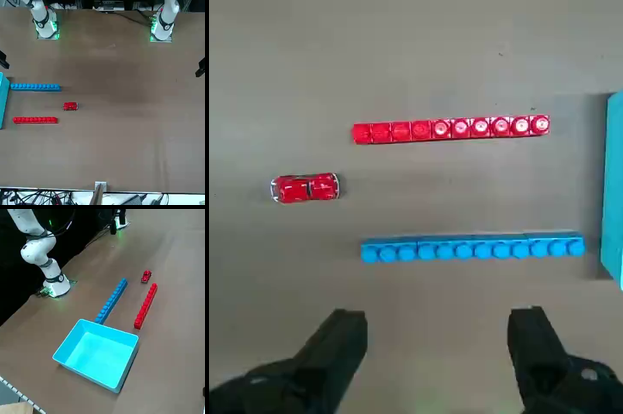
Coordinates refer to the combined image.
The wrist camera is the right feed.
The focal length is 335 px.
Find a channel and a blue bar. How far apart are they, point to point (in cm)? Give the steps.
Channel: at (466, 188), depth ≈ 58.4 cm
Blue bar: at (471, 249), depth ≈ 56.7 cm
Offset in the image plane ≈ 10.5 cm
Depth offset = 58.4 − 56.7 = 1.7 cm
Total distance = √(offset in the image plane² + depth offset²) = √(10.5² + 1.7²) = 10.6 cm
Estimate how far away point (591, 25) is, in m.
0.533
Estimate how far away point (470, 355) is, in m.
0.649
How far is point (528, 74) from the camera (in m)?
0.547
